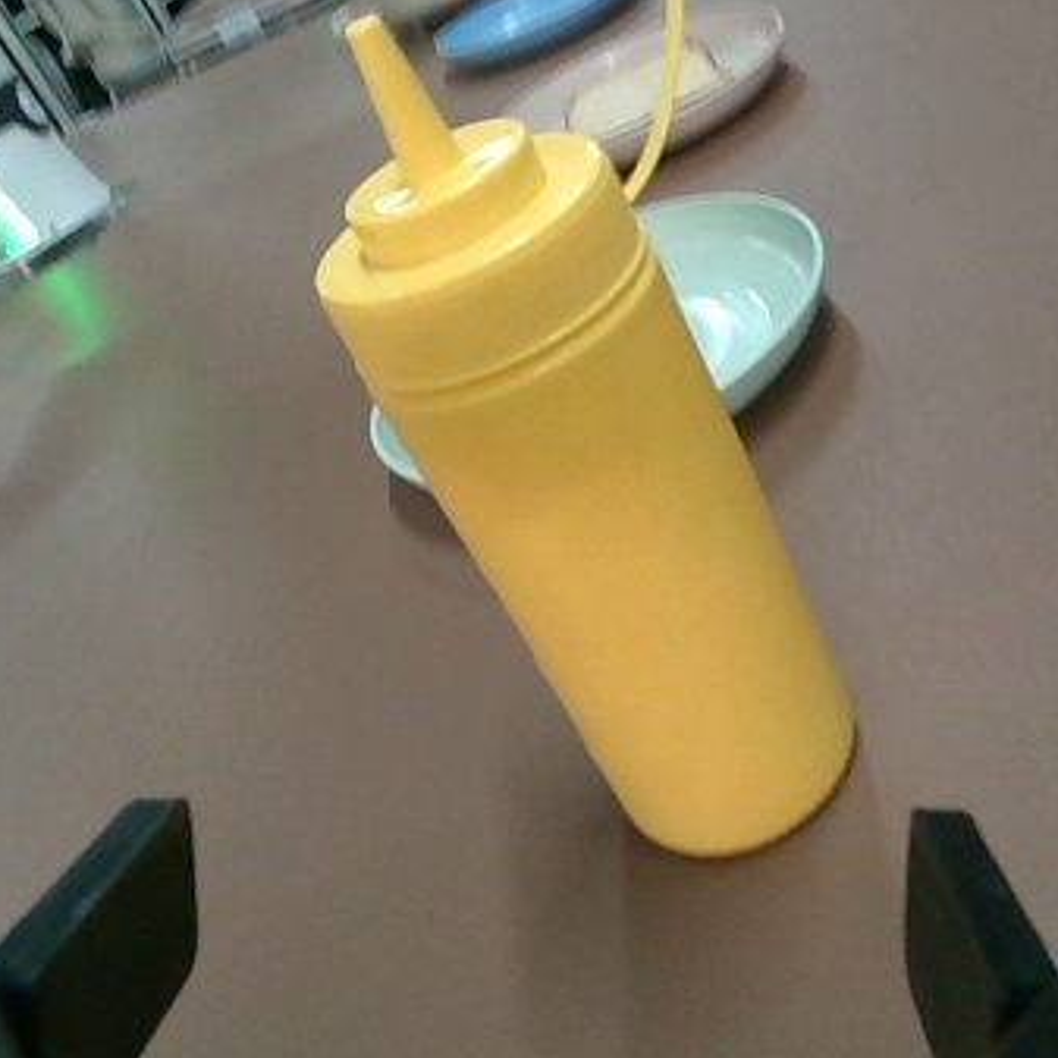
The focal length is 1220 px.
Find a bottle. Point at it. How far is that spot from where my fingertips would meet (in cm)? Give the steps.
Where the fingertips would meet: at (561, 833), depth ≈ 16.4 cm
Bottle: at (497, 299), depth ≈ 21.0 cm
Forward = object depth − fingertip depth = 21.0 − 16.4 = 4.6 cm
Right of the fingertips ≈ -1.4 cm
Down from the fingertips ≈ -7.6 cm
Distance = √(forward² + right² + down²) = √(4.6² + (-1.4)² + (-7.6)²) = 9.0 cm
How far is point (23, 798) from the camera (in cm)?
42.2
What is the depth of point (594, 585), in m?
0.243
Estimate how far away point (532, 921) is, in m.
0.295
